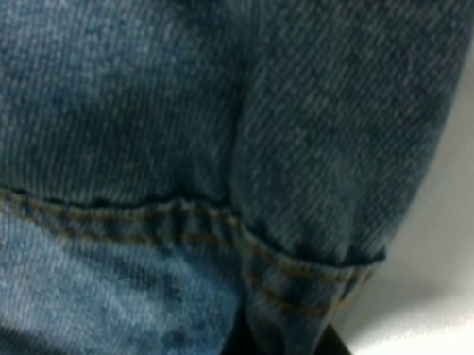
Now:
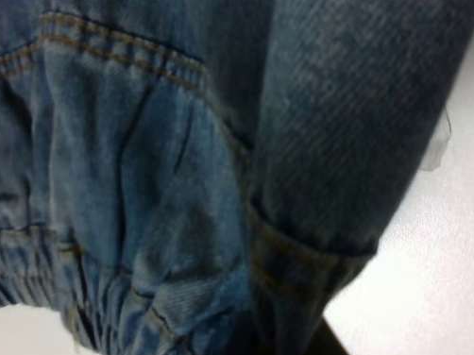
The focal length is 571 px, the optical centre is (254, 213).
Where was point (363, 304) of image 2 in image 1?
out of view
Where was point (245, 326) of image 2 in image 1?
on the gripper
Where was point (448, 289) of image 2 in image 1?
out of view
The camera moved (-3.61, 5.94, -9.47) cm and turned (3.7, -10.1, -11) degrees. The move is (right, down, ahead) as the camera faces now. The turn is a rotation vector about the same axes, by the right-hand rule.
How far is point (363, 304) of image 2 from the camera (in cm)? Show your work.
Match in image 1: out of view, so can't triangulate
Estimated depth ≈ 22.6 cm
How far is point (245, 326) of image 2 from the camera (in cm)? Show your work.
Match in image 1: it moves with the camera, so can't triangulate
Estimated depth ≈ 11.1 cm
